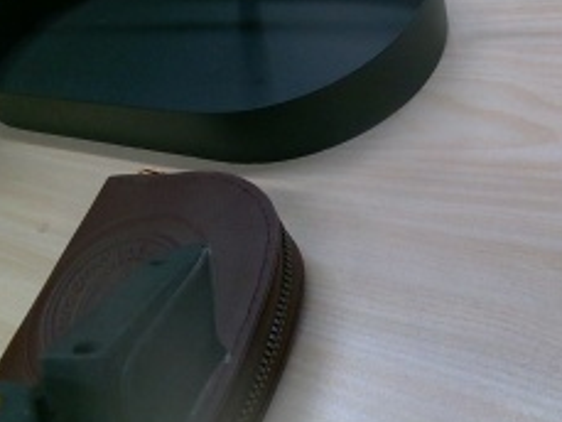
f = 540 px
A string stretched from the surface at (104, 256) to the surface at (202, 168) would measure 7.4 centimeters.
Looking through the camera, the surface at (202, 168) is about 24.8 centimeters away.
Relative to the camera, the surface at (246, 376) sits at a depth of 14.9 centimeters.
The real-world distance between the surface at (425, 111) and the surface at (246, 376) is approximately 13.2 centimeters.
